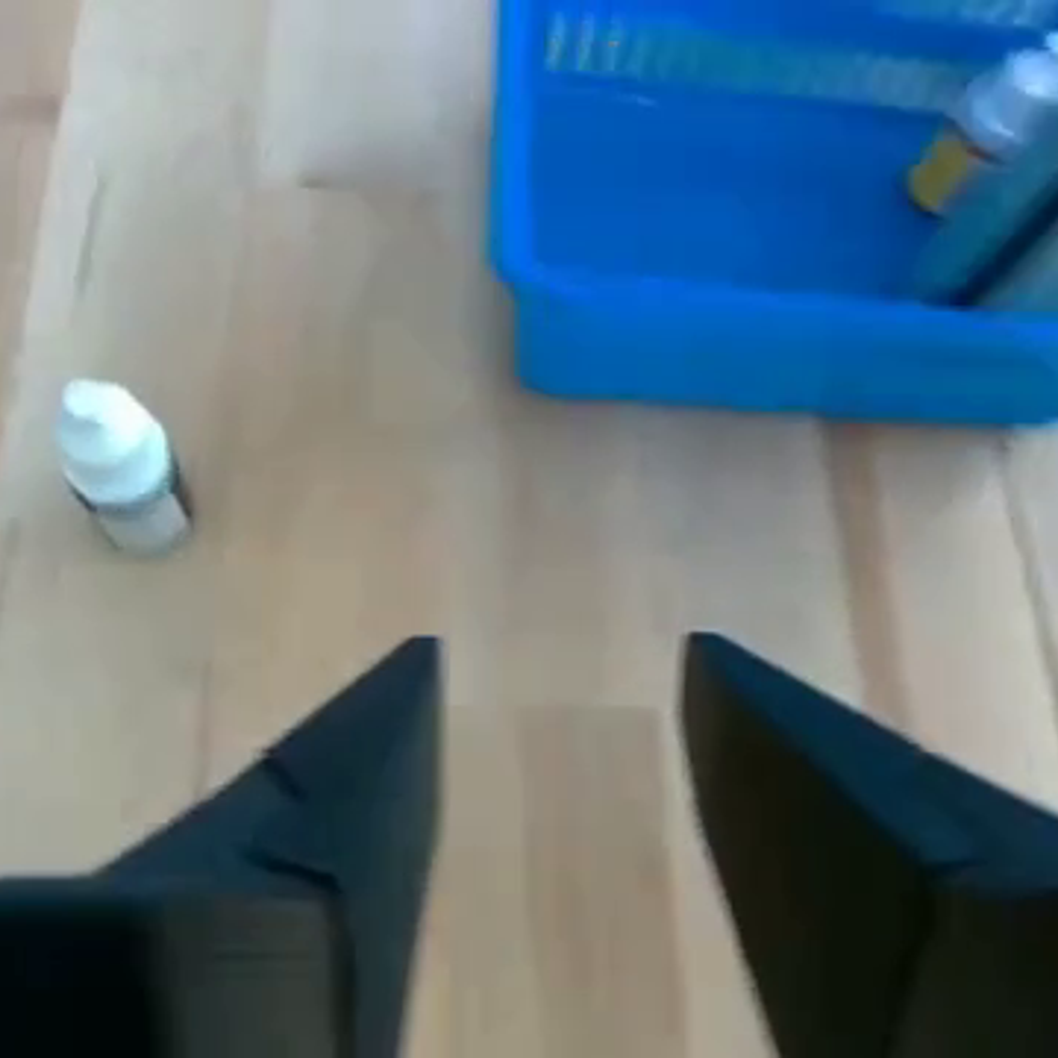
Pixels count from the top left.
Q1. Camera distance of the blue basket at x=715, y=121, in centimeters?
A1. roughly 24.5cm

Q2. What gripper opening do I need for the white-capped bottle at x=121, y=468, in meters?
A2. roughly 0.018m

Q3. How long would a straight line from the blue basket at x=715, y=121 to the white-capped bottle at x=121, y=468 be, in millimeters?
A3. roughly 176mm

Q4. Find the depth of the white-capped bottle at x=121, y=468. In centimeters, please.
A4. roughly 15.6cm

